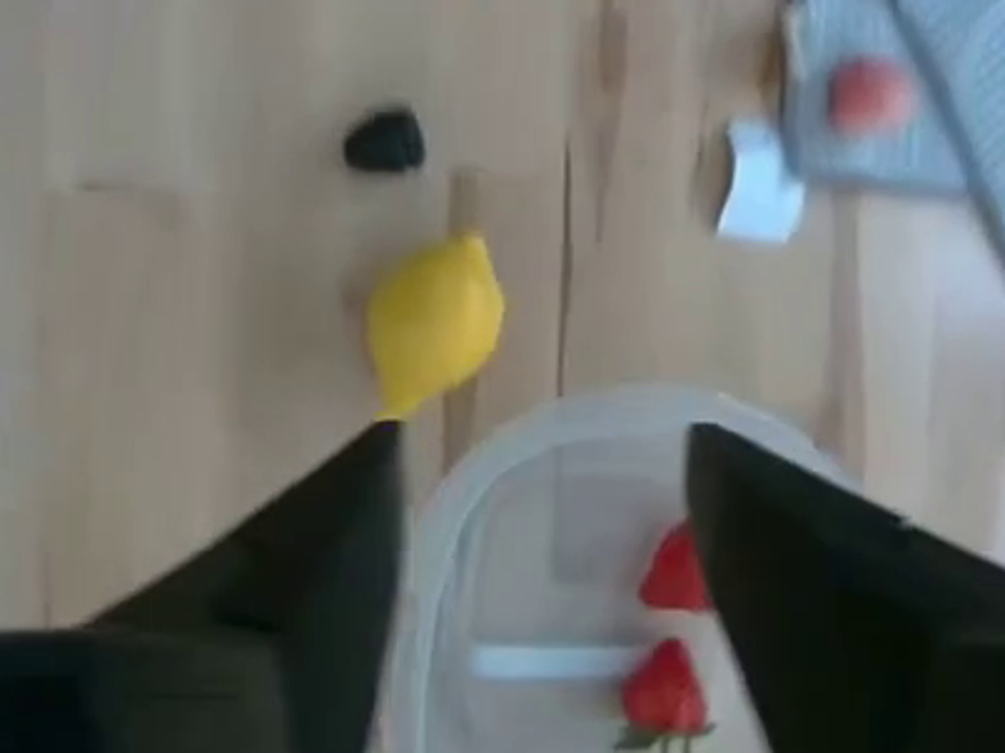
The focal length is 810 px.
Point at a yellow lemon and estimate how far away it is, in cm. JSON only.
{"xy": [435, 310], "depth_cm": 25.5}
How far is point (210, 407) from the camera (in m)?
0.28
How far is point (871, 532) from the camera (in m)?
0.07
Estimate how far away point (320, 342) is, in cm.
28.4
